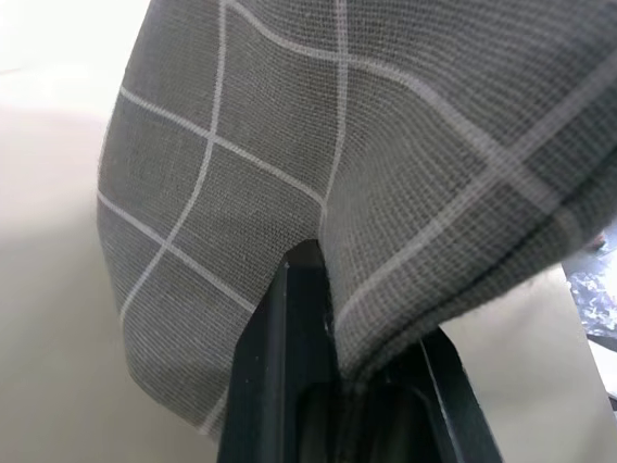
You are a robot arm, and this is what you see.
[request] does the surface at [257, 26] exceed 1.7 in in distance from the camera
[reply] Yes.
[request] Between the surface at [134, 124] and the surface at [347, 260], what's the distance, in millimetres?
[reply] 80
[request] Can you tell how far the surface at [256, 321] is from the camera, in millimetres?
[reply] 64
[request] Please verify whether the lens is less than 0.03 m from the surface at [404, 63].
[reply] No.
